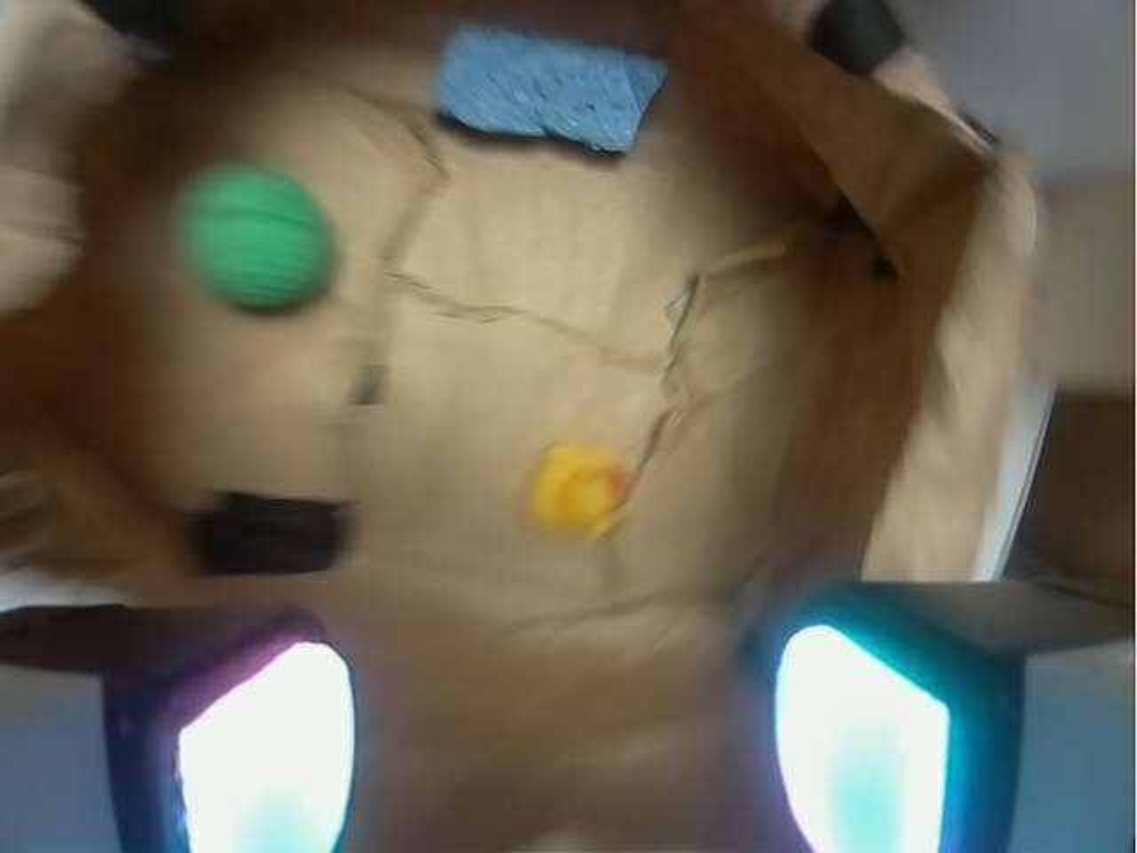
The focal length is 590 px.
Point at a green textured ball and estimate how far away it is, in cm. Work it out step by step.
Position in the image: (258, 237)
Edges: (255, 167), (255, 311)
Size in the image = 311 − 167 = 144 px
Actual size ≈ 4.1 cm
Depth = focal length × actual size / size in the image = 590 × 4.1 / 144 = 16.8 cm
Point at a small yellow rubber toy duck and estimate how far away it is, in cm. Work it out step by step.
Position in the image: (576, 489)
Edges: (563, 533), (593, 444)
Size in the image = √((593 − 563)² + (533 − 444)²) = 94 px
Actual size ≈ 3.5 cm
Depth = focal length × actual size / size in the image = 590 × 3.5 / 94 = 22.0 cm
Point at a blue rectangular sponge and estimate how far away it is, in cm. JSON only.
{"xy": [553, 86], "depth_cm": 18.2}
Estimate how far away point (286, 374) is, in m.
0.203
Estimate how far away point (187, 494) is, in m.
0.204
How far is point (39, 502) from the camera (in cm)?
18.7
